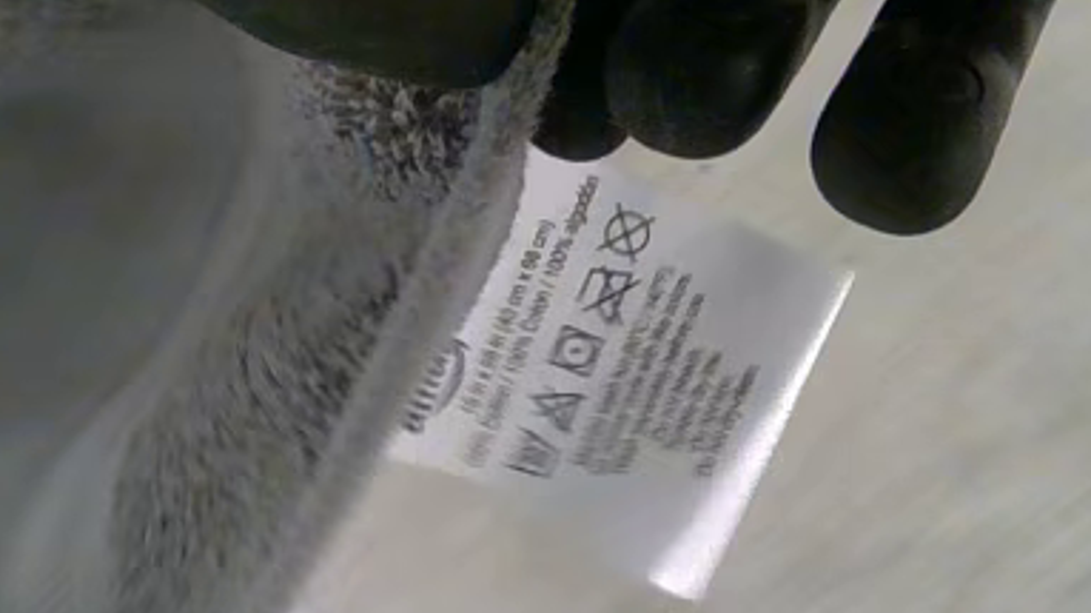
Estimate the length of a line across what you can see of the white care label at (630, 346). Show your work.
Actual size ≈ 18.8 cm
Edges: (550, 512), (698, 207)
Size in the image = √((698 − 550)² + (512 − 207)²) = 339 px
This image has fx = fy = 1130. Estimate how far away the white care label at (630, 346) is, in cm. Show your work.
Depth = focal length × actual size ÷ size in the image = 1130 × 18.8 ÷ 339 = 62.7 cm
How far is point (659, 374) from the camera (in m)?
0.61
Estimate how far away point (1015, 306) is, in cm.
57.6
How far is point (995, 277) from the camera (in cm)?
57.8
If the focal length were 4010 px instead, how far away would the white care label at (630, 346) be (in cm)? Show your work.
Depth = focal length × actual size ÷ size in the image = 4010 × 18.8 ÷ 339 = 222.4 cm
